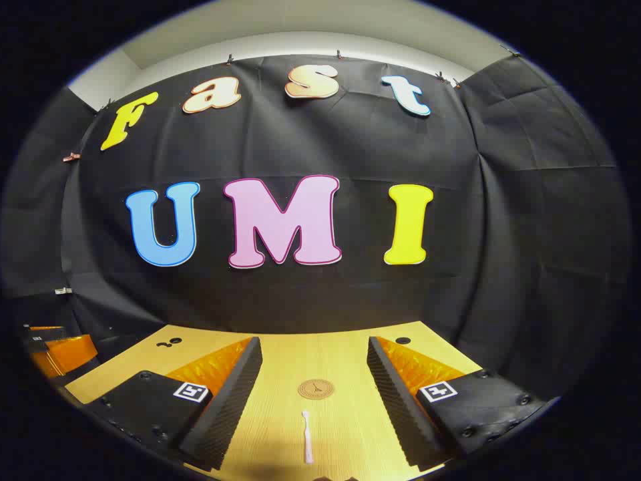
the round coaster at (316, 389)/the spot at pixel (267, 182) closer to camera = The round coaster at (316, 389)
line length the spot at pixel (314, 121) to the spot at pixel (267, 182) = 301 millimetres
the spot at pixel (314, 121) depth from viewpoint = 635 millimetres
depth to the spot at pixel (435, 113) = 694 millimetres
